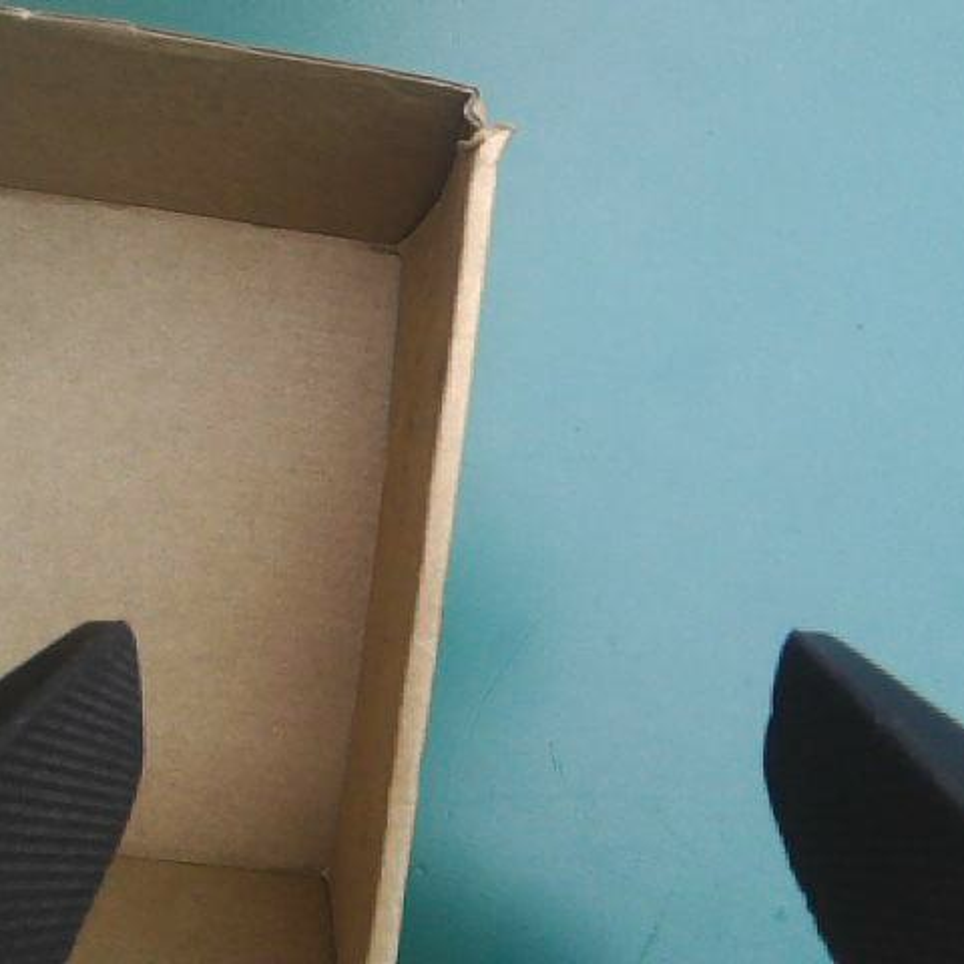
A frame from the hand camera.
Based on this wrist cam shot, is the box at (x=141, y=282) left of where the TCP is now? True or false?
true
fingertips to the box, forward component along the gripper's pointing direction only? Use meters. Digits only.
0.164
